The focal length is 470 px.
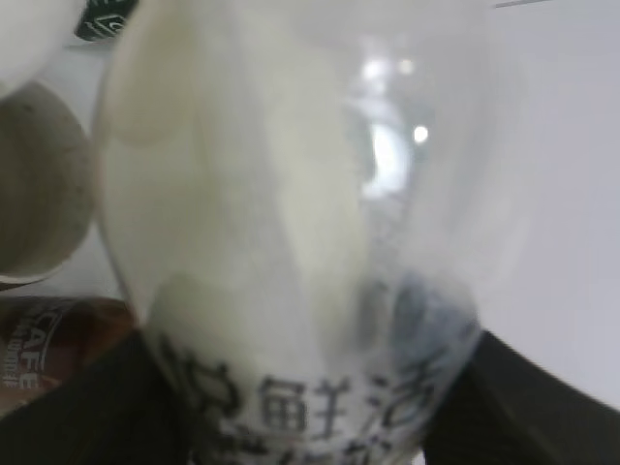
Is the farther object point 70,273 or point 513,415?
point 70,273

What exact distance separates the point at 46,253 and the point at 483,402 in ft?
0.576

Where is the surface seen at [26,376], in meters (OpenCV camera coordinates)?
(-0.114, 0.065, 0.192)

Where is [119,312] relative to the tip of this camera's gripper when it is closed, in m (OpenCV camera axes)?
(-0.085, 0.018, 0.092)

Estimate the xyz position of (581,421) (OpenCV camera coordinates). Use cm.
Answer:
(3.6, 2.7, 6.3)

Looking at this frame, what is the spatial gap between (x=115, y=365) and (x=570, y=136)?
0.395m

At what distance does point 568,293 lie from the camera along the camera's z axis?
1.228ft

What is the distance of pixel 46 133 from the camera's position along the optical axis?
0.201 m

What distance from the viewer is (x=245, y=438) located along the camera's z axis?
0.063m

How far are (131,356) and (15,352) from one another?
0.149m

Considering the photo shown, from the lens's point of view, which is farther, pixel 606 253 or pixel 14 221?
pixel 606 253

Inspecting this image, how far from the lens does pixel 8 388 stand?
0.628 feet

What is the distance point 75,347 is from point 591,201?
1.228 feet

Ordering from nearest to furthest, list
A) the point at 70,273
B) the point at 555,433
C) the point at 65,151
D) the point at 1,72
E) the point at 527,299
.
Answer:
the point at 555,433 < the point at 1,72 < the point at 65,151 < the point at 70,273 < the point at 527,299

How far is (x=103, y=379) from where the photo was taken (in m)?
0.075

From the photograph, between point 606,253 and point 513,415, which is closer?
point 513,415

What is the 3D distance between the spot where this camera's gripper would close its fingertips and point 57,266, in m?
0.114

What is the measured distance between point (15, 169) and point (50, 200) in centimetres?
2.3

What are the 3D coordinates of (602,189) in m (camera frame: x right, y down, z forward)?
(0.231, -0.020, 0.382)

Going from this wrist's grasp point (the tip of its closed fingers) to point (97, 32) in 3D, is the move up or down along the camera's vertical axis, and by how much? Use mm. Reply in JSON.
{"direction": "up", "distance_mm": 132}

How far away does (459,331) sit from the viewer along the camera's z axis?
0.302ft

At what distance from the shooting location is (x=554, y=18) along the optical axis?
0.389 meters

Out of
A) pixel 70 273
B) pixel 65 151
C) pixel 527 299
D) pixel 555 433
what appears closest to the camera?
pixel 555 433

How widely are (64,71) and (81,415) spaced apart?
0.294 m

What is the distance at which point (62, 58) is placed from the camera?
0.991 feet

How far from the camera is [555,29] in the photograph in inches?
15.29

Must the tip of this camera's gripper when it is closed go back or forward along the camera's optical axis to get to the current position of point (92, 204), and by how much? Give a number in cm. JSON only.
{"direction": "forward", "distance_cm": 8.3}
